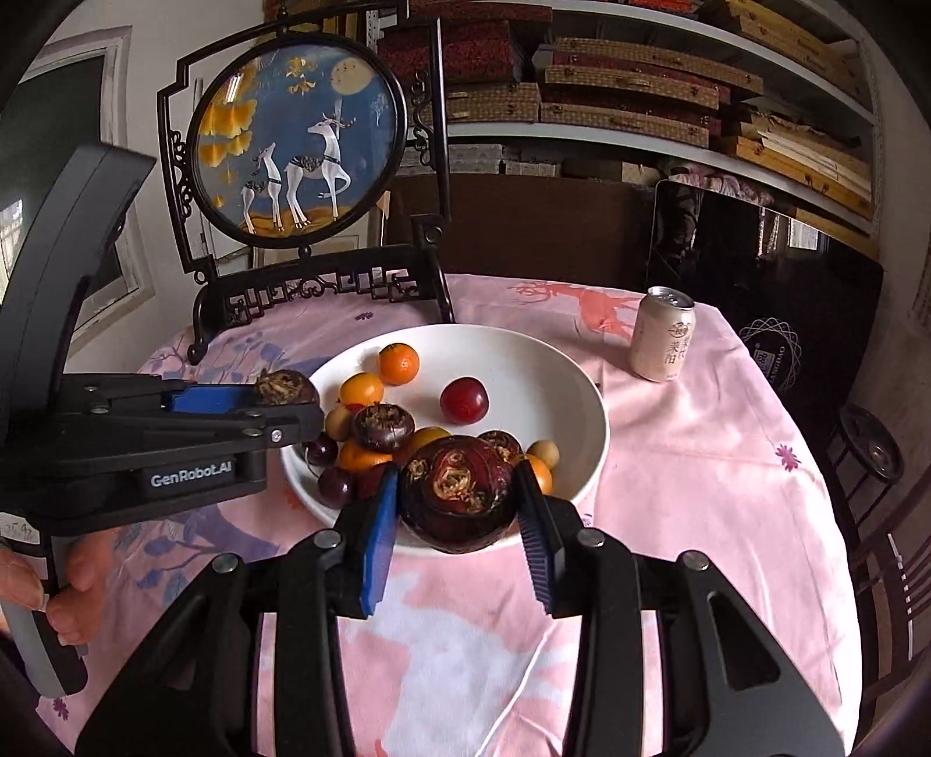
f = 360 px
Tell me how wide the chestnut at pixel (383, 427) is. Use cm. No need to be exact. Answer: 4 cm.
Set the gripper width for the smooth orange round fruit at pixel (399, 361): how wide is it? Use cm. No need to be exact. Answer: 4 cm.
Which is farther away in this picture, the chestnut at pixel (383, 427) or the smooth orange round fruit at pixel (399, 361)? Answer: The smooth orange round fruit.
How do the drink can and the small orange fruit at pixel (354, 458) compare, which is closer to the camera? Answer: The small orange fruit.
